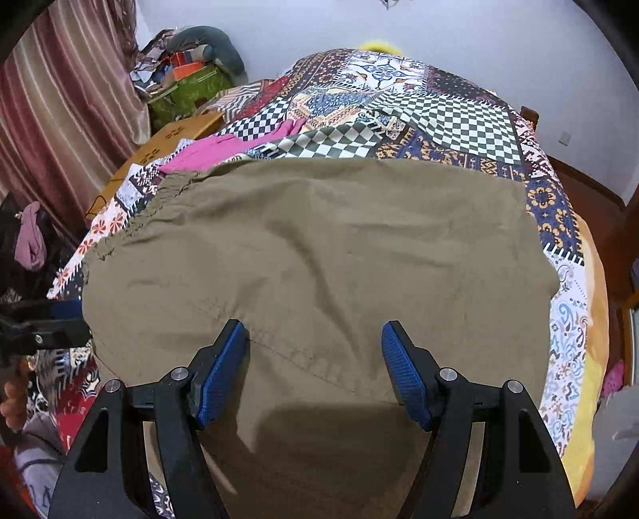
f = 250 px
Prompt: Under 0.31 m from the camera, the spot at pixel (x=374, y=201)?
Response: Yes.

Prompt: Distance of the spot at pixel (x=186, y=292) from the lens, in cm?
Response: 14.0 cm.

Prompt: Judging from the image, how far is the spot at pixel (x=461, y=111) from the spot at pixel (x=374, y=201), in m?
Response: 0.341 m.

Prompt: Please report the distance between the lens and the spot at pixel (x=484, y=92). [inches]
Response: 13.2 in.

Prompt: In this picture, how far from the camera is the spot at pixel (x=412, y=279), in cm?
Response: 14.4 cm.

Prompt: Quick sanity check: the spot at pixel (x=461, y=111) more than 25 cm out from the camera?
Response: Yes.

